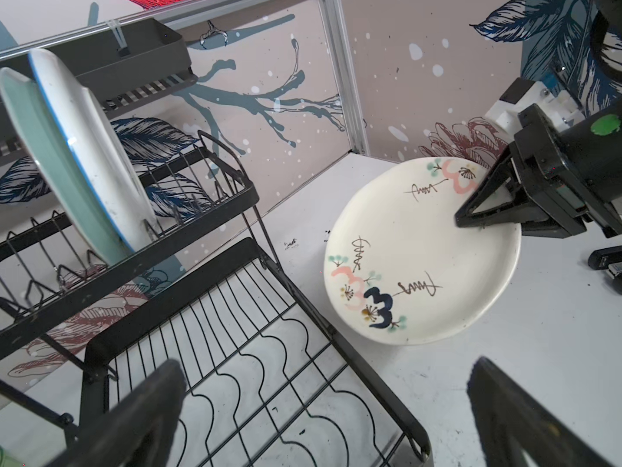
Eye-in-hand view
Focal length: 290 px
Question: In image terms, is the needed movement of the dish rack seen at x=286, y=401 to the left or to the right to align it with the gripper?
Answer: Right

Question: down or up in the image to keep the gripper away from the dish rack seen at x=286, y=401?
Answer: Up

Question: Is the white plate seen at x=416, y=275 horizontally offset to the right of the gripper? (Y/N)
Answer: Y

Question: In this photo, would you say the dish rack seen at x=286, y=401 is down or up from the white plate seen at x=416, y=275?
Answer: Down

